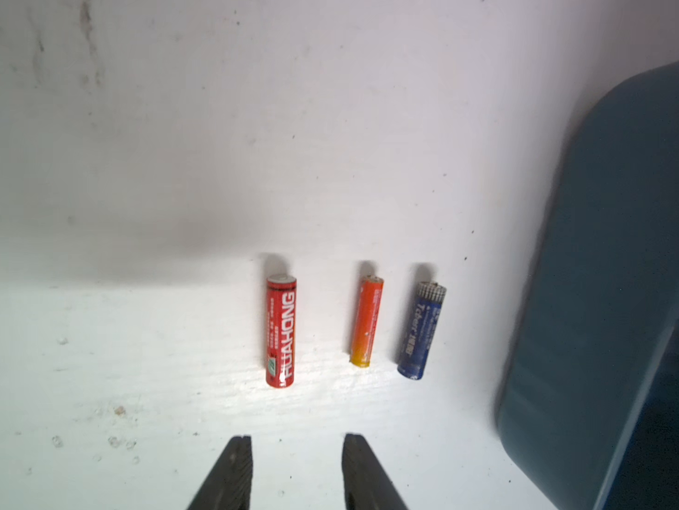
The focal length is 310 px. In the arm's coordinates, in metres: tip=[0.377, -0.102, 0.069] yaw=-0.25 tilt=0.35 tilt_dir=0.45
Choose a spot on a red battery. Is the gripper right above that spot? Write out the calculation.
Red battery: at (280, 331)
Spot straight below the gripper: (271, 362)
Error right in the image ~ 0.004 m
Error up in the image ~ 0.016 m
Image right, in the arm's axes = (cos(yaw), sin(yaw)) = (cos(-0.25), sin(-0.25)) = (0.969, -0.247)
Image up, in the arm's axes = (-sin(yaw), cos(yaw)) = (0.247, 0.969)
Move = error right * image right + error up * image up = 0.004 * (0.969, -0.247) + 0.016 * (0.247, 0.969) = (0.008, 0.015) m
Goal = tip + move = (0.377, -0.102) + (0.008, 0.015) = (0.385, -0.087) m
Distance to move = sqrt(0.008**2 + 0.015**2) = 0.017 m
Lined up (within 0.02 m)? 0.017 < 0.02, so yes
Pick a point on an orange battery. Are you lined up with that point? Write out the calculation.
Orange battery: at (366, 321)
Spot straight below the gripper: (271, 362)
Error right in the image ~ 0.047 m
Error up in the image ~ 0.015 m
Image right, in the arm's axes = (cos(yaw), sin(yaw)) = (cos(-0.25), sin(-0.25)) = (0.969, -0.247)
Image up, in the arm's axes = (-sin(yaw), cos(yaw)) = (0.247, 0.969)
Move = error right * image right + error up * image up = 0.047 * (0.969, -0.247) + 0.015 * (0.247, 0.969) = (0.049, 0.003) m
Goal = tip + move = (0.377, -0.102) + (0.049, 0.003) = (0.426, -0.099) m
Distance to move = sqrt(0.049**2 + 0.003**2) = 0.049 m
Lined up (within 0.02 m)? 0.049 >= 0.02, so no
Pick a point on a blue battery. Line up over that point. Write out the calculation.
Blue battery: at (422, 329)
Spot straight below the gripper: (271, 362)
Error right in the image ~ 0.076 m
Error up in the image ~ 0.009 m
Image right, in the arm's axes = (cos(yaw), sin(yaw)) = (cos(-0.25), sin(-0.25)) = (0.969, -0.247)
Image up, in the arm's axes = (-sin(yaw), cos(yaw)) = (0.247, 0.969)
Move = error right * image right + error up * image up = 0.076 * (0.969, -0.247) + 0.009 * (0.247, 0.969) = (0.076, -0.010) m
Goal = tip + move = (0.377, -0.102) + (0.076, -0.010) = (0.453, -0.112) m
Distance to move = sqrt(0.076**2 + (-0.010)**2) = 0.077 m
Lined up to begin with (within 0.02 m)? 0.077 >= 0.02, so no
